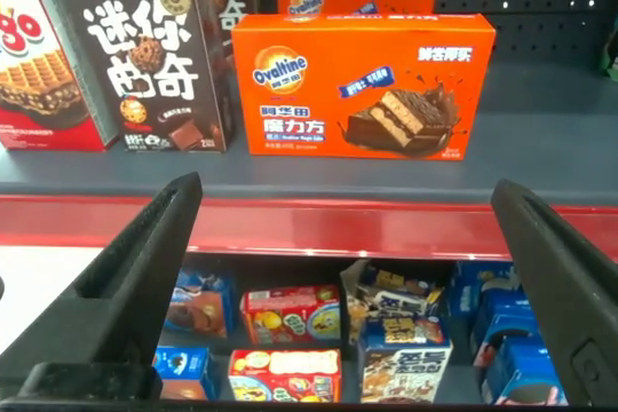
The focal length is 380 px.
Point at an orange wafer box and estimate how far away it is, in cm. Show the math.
Position in the image: (361, 81)
Edges: (239, 87), (481, 87)
Apparent size = 481 − 239 = 242 px
Real size ≈ 17.1 cm
Depth = focal length × real size / apparent size = 380 × 17.1 / 242 = 26.9 cm
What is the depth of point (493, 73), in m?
0.437
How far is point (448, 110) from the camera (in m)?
0.267
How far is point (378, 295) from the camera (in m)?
0.518
